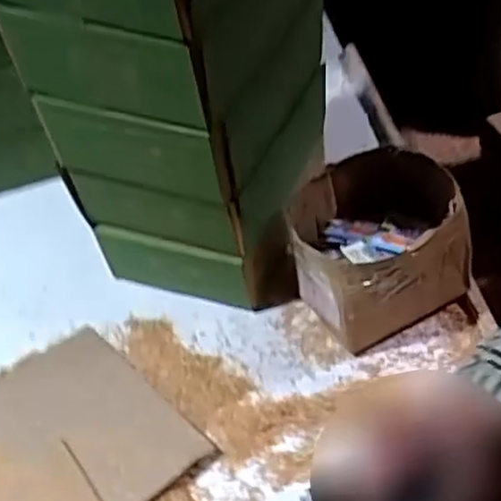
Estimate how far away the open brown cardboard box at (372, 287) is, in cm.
80.5
